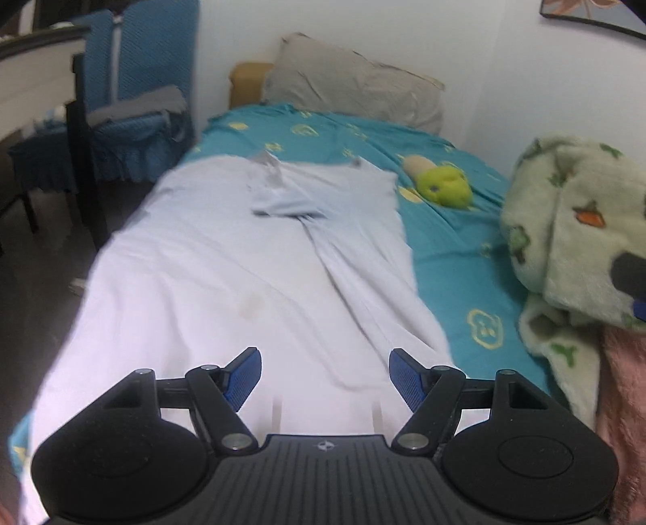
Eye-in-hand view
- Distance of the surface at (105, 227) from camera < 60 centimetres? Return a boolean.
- false
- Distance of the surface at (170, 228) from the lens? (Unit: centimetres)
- 38 centimetres
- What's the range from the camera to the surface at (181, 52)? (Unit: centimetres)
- 90 centimetres
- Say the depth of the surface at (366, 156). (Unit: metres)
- 0.73 metres
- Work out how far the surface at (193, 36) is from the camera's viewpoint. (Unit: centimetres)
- 88 centimetres
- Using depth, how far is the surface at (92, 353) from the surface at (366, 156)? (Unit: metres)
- 0.72 metres
